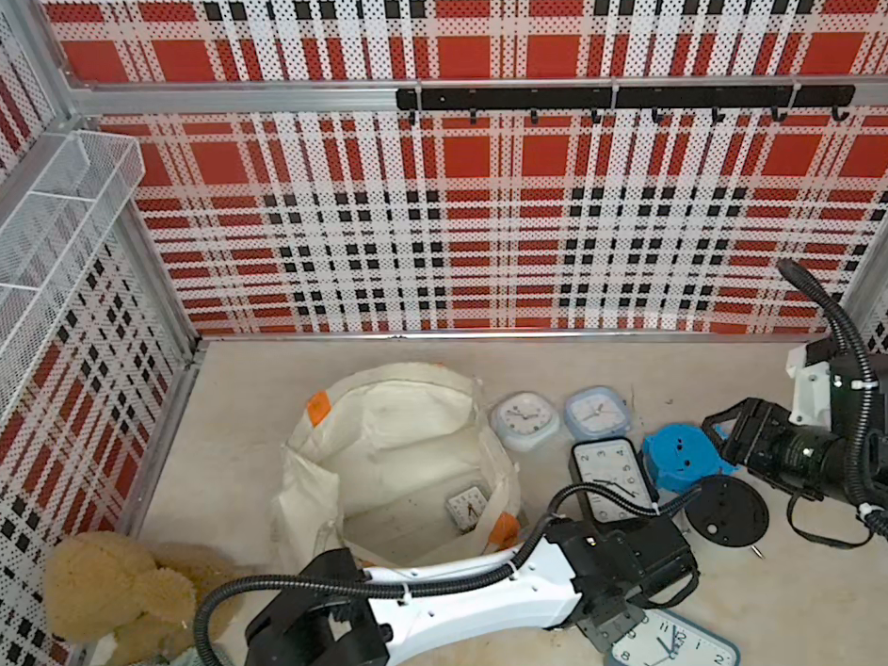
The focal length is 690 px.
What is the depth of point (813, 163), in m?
1.01
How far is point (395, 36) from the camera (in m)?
0.87
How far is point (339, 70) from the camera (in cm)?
90.0
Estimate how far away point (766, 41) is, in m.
0.88
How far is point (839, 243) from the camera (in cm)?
112.7
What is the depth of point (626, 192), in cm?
106.5
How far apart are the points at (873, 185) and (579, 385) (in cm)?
53.5
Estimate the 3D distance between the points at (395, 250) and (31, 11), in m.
0.55
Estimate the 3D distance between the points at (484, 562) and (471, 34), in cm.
67.4
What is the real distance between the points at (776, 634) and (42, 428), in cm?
98.0
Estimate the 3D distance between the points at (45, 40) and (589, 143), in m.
0.71
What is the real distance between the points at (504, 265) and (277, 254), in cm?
37.9
